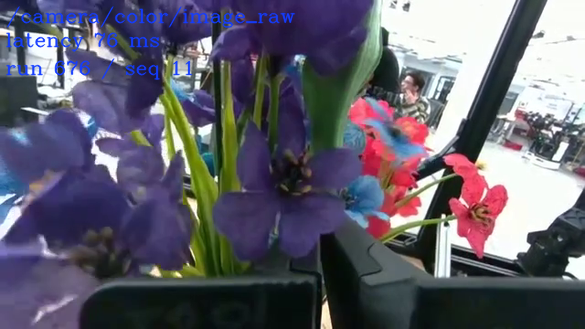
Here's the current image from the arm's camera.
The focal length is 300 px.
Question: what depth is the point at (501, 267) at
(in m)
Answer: It's about 0.62 m away.

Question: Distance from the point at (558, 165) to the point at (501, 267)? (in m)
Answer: I'd say 5.63 m.

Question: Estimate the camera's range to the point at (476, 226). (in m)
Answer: Depth: 0.13 m.

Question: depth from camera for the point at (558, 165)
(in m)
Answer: Roughly 4.74 m.

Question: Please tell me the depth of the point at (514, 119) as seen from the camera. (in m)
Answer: The point at (514, 119) sits about 4.91 m away.

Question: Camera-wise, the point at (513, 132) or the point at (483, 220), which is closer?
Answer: Looks like the point at (483, 220).

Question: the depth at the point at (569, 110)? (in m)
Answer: Maybe 4.57 m.

